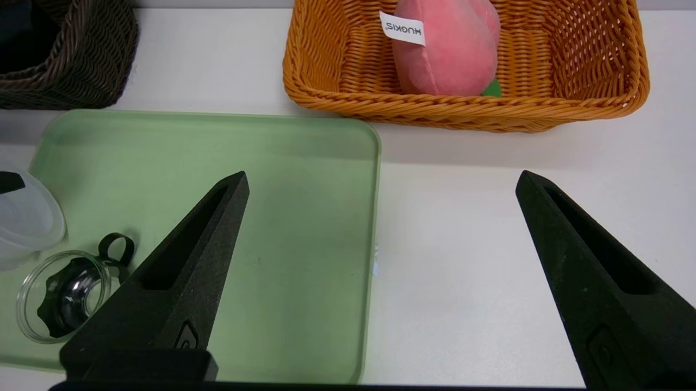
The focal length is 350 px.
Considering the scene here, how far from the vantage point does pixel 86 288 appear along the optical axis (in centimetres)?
33.4

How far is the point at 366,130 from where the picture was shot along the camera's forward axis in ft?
1.223

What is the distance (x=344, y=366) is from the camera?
11.87 inches

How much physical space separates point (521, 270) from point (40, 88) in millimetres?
473

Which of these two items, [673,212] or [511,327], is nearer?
[511,327]

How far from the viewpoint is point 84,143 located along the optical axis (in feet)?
1.312

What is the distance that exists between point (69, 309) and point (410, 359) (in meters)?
0.312

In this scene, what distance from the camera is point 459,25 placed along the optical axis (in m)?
0.276

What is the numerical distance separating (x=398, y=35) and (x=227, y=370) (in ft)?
1.026

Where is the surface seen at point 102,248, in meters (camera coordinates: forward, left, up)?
(0.311, 0.221, -0.046)

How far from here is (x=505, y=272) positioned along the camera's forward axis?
31.8cm

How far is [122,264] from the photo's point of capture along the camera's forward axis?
33.2cm

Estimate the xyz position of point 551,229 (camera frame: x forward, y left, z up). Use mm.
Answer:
(97, -55, -9)

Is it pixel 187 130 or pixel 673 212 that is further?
pixel 187 130

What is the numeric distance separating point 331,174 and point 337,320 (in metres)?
0.143

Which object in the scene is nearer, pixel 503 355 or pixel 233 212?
pixel 233 212

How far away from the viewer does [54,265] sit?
30.9cm
